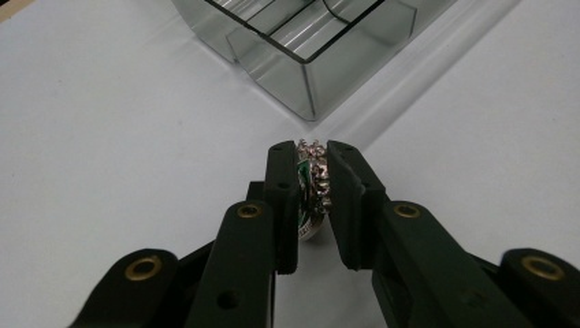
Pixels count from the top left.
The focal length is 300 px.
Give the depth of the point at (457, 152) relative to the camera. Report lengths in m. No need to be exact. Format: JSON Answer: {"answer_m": 0.12}
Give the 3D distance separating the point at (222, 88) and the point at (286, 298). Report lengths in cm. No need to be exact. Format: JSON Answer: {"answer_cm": 11}
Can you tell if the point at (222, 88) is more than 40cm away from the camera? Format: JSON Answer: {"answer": false}
